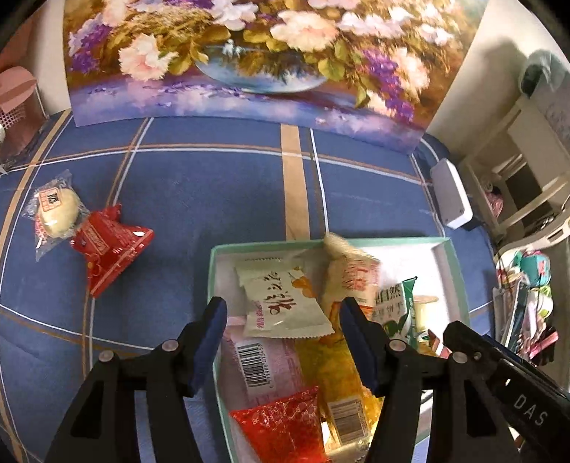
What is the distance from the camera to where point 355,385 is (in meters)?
0.13

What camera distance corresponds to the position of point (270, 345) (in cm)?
14.6

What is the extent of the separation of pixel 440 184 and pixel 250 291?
35.7 cm

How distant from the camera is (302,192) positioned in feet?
0.85

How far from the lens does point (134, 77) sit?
0.21 m

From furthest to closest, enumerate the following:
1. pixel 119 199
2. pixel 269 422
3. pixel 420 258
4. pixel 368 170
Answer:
pixel 368 170 → pixel 420 258 → pixel 119 199 → pixel 269 422

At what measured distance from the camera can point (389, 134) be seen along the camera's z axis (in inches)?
12.71

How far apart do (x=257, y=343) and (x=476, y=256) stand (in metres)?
0.40

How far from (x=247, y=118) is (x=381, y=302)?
0.937ft

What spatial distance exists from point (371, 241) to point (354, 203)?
0.07 m

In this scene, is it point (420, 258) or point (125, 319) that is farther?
point (420, 258)

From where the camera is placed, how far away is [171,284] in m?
0.18

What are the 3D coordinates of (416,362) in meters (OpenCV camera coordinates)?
(0.047, 0.046, 0.061)

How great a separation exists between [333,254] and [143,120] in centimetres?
31.8

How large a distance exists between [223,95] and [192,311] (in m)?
0.27

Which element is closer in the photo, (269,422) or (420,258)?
(269,422)

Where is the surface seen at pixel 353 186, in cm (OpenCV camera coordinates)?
(8.9, -5.9, 28.3)

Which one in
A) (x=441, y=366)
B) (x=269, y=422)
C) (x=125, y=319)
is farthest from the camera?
(x=125, y=319)

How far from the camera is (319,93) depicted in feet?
0.88

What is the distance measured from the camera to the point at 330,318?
16.7 cm

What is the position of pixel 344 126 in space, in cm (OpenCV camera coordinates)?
(9.1, -16.1, 31.5)

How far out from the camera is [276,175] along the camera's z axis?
0.857 feet

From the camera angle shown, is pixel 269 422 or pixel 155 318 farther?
pixel 155 318
